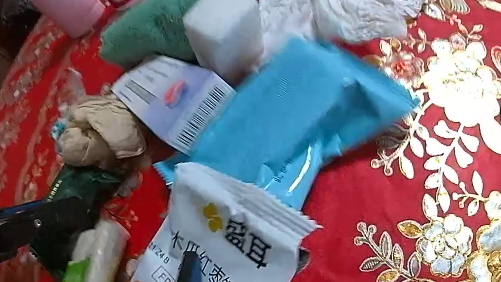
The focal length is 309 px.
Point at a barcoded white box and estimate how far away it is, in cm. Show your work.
Position in the image: (172, 94)
Opposite edges: (144, 124), (190, 65)
Span in pixels = sqrt((190 - 144)**2 + (124 - 65)**2) = 75 px
Actual span ~ 4.6 cm
Depth = focal length * actual span / span in pixels = 309 * 4.6 / 75 = 19.0 cm
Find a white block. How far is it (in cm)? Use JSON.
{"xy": [222, 34], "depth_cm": 14.7}
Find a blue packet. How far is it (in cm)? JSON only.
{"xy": [301, 109], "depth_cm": 13.6}
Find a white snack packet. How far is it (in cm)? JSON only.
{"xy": [236, 229], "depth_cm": 9.7}
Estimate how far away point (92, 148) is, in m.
0.185
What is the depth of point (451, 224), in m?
0.111
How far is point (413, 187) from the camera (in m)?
0.125
